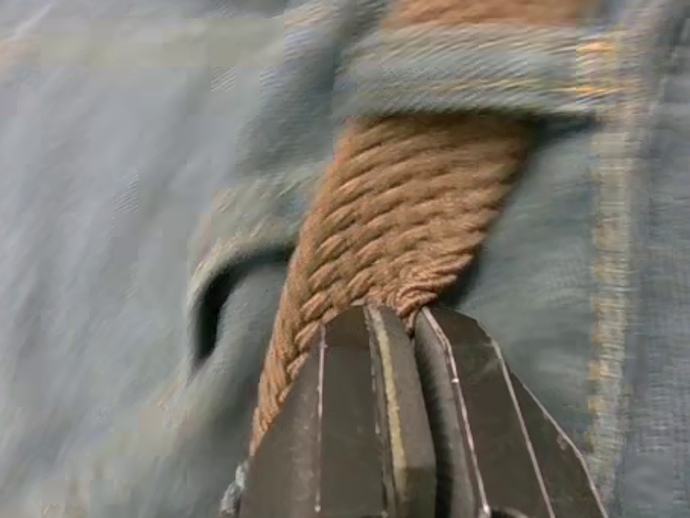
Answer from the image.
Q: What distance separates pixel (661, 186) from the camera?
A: 0.087 m
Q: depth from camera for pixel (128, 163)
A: 0.133 m
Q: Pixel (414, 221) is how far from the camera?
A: 0.093 m
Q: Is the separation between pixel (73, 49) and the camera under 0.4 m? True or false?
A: true
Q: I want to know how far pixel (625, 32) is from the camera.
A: 0.089 m
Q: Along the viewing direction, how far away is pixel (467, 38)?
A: 0.093 m
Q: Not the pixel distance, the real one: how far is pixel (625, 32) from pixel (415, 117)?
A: 0.034 m
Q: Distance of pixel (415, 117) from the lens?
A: 0.094 m
